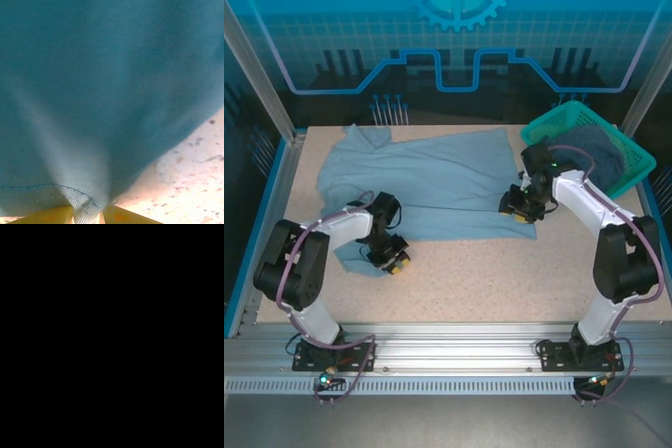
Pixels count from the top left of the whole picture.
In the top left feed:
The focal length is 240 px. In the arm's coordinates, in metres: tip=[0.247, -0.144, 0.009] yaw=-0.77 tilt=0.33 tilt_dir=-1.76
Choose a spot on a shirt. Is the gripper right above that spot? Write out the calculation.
Shirt: at (69, 74)
Spot straight below the gripper: (85, 216)
Offset right in the picture: about -0.002 m
Offset up in the picture: about 0.061 m
Picture right, in the arm's axes = (cos(yaw), sin(yaw)) = (cos(-0.77), sin(-0.77)) = (0.718, -0.696)
Picture up, in the arm's axes = (-sin(yaw), cos(yaw)) = (0.696, 0.718)
Move = offset right * picture right + offset up * picture up = -0.002 * (0.718, -0.696) + 0.061 * (0.696, 0.718) = (0.041, 0.045) m
New position = tip + move = (0.247, -0.144) + (0.041, 0.045) = (0.288, -0.099) m
Length of the move = sqrt(0.041^2 + 0.045^2) = 0.061 m
Lined up (within 0.02 m)? 0.061 >= 0.02, so no
